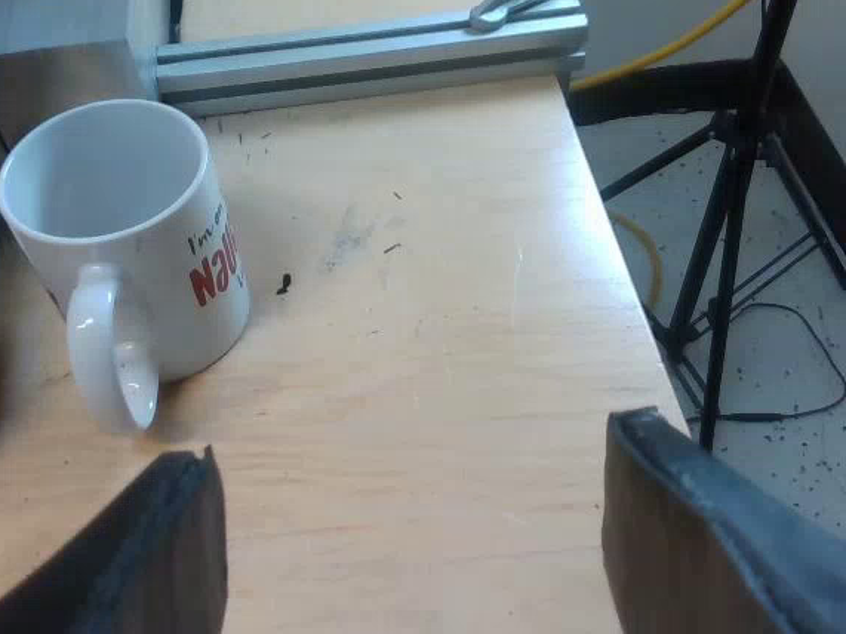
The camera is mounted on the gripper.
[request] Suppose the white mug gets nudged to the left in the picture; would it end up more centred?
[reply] no
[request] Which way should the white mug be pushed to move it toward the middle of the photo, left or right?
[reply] right
